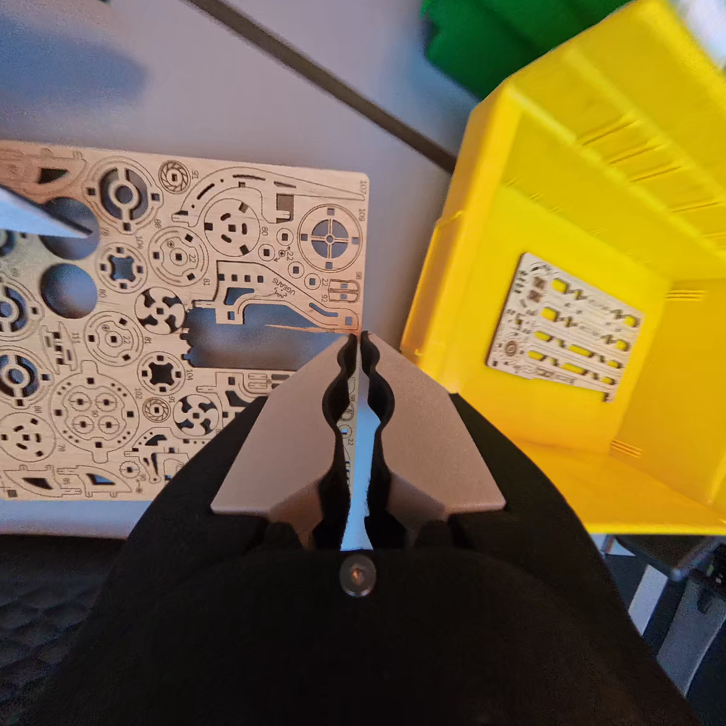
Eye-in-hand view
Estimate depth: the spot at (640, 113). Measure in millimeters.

Depth: 143 mm.

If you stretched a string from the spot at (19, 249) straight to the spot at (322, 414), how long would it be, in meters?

Approximately 0.161 m.

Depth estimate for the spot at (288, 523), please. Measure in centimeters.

It's 6.4 cm away.

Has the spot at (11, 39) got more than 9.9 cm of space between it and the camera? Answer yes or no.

yes

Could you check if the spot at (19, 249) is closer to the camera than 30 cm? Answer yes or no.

yes

